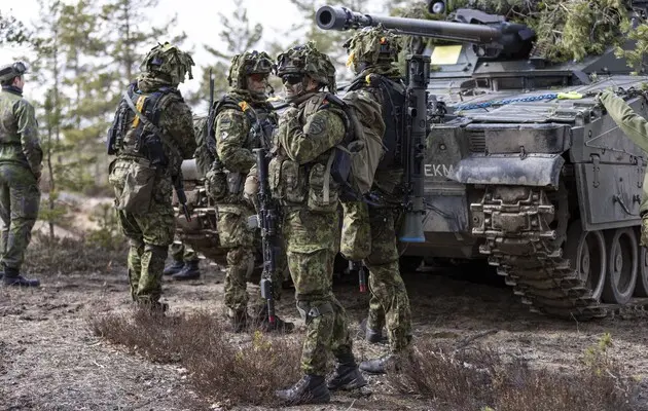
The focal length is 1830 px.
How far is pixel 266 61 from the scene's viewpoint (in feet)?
45.1

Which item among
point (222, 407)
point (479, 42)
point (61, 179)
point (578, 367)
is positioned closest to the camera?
point (222, 407)

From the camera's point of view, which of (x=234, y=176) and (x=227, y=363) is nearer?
(x=227, y=363)

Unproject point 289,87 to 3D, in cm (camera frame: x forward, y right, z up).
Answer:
(1025, -19, 66)

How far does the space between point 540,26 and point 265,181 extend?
25.8 ft

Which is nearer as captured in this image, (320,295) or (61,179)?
(320,295)

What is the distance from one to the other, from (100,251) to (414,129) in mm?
12514

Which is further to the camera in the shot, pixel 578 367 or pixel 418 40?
pixel 418 40

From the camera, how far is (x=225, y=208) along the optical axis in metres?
14.2

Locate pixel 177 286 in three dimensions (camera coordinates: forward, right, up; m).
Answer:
(20.06, -1.61, -0.89)

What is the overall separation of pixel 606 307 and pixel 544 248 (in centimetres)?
261

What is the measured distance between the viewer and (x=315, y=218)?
10055mm

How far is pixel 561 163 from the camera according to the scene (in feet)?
43.0

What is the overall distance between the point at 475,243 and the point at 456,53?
4310 millimetres

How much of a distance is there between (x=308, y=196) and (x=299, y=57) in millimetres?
781

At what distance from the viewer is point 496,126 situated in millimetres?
13622

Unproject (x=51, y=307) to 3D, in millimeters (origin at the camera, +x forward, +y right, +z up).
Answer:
(16520, -2459, -925)

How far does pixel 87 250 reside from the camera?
23.8 meters

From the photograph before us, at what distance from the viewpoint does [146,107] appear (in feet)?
45.9

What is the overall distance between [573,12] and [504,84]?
94 centimetres

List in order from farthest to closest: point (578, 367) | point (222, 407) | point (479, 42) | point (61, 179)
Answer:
point (61, 179) → point (479, 42) → point (578, 367) → point (222, 407)

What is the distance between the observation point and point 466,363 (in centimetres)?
1139

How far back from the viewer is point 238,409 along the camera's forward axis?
999 cm
